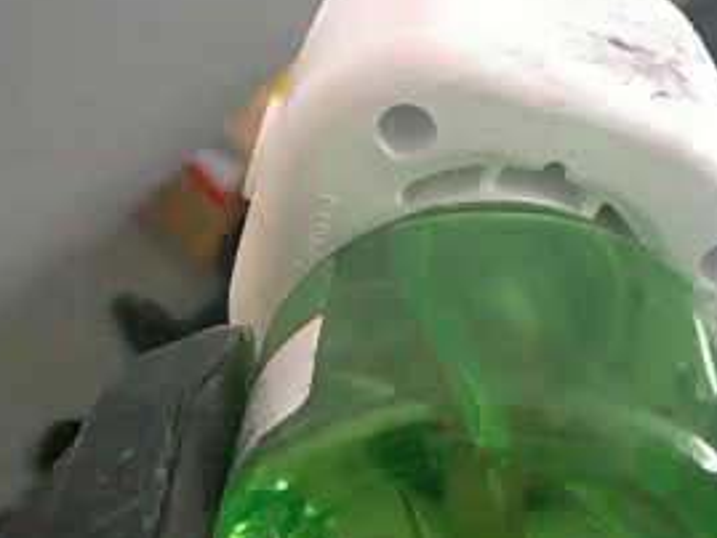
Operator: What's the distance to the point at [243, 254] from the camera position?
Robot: 0.111 metres
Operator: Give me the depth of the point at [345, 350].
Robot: 0.081 metres
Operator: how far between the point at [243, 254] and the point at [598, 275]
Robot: 0.041 metres
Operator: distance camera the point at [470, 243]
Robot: 0.087 metres
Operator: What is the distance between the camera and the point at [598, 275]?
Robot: 0.085 metres
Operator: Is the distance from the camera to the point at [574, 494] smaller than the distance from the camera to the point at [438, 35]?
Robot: Yes
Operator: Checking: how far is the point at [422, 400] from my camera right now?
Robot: 0.074 metres
